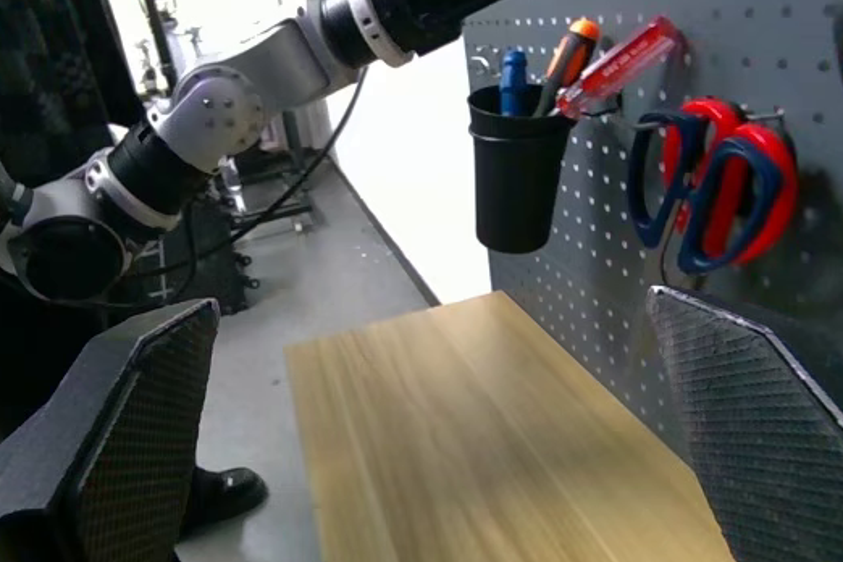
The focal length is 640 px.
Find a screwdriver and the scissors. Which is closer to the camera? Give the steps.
Screwdriver: at (574, 50), depth ~ 43.9 cm
Scissors: at (738, 171), depth ~ 31.7 cm
Compare the depths: 31.7 < 43.9
Closer to the camera: scissors
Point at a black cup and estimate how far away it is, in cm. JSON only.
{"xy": [520, 150], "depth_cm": 45.4}
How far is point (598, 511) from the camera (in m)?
0.465
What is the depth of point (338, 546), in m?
0.490
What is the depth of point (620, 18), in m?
0.414
